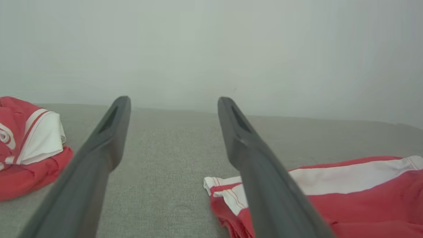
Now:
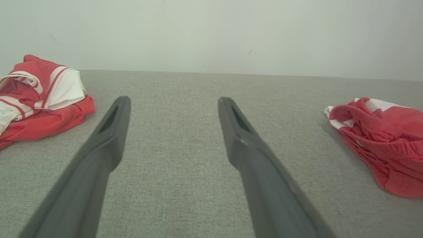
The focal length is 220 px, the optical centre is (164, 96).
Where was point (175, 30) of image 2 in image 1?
[163, 65]
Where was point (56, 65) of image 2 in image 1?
[33, 108]
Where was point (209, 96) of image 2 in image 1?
[197, 145]
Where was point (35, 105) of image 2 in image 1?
[6, 160]
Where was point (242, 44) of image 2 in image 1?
[229, 82]
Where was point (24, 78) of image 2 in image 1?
out of view
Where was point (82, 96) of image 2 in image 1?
[60, 149]
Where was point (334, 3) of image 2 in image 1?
[318, 46]
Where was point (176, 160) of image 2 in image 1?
[161, 231]
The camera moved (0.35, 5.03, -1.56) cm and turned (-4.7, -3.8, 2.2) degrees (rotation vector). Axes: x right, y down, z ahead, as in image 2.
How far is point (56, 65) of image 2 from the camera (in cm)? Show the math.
Same point in image 1: (33, 108)
Lens distortion: small
With the camera's turn undone = (33, 108) rotated by (4.7, 3.8, -2.2) degrees = (52, 94)
Parallax in y = 94 - 65 = 29 px
Pixels from centre = 94 - 96 = -2 px
Depth = (focal length * move down - pixels from centre * move ahead) / parallax = (220 * 5.03 - (-2) * (-1.56)) / 29 = (1106.6 - 3.12) / 29 = 1103.48 / 29 = 38.1 cm
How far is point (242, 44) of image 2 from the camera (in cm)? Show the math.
Same point in image 1: (229, 82)
Lens distortion: small
With the camera's turn undone = (229, 82) rotated by (4.7, 3.8, -2.2) degrees = (245, 60)
Parallax in y = 60 - 44 = 16 px
Pixels from centre = 60 - 96 = -36 px
Depth = (focal length * move down - pixels from centre * move ahead) / parallax = (220 * 5.03 - (-36) * (-1.56)) / 16 = (1106.6 - 56.16) / 16 = 1050.44 / 16 = 65.7 cm
